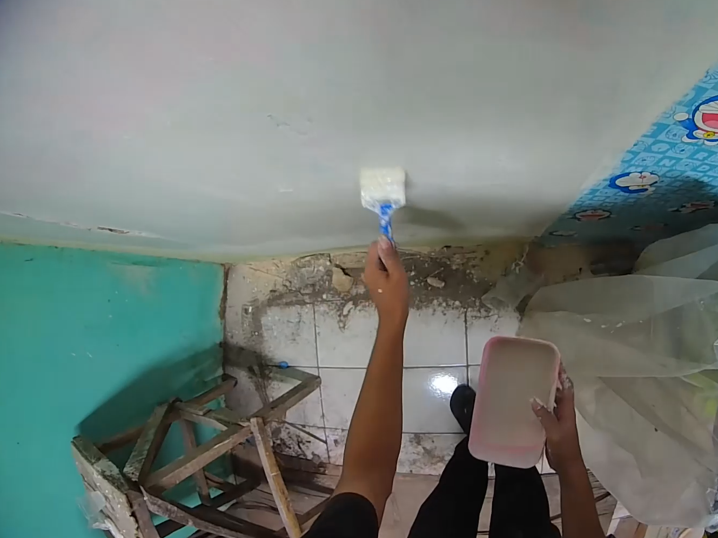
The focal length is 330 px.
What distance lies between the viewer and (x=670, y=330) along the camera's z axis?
0.866 ft

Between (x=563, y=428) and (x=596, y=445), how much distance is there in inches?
16.54

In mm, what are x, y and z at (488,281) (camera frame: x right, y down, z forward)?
(468, 42, 1146)

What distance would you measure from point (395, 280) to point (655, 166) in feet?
1.417

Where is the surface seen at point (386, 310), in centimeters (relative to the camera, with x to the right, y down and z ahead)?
(4.1, 6.2, 49.4)

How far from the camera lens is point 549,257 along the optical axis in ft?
3.486

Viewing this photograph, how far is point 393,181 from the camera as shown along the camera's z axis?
0.457 m

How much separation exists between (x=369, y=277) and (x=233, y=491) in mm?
1449

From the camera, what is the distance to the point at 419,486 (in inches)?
45.57

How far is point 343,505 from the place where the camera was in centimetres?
32.4

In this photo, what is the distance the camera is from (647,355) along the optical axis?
30.6 centimetres

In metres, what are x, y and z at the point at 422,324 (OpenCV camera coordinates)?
(0.239, 0.209, 1.236)

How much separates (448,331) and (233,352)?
102.3 centimetres

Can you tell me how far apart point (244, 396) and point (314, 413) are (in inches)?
16.45

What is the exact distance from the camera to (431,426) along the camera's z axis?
118.4cm

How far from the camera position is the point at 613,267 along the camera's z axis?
2.992 ft

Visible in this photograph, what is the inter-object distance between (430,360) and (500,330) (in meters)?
0.290

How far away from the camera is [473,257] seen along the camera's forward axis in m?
1.176
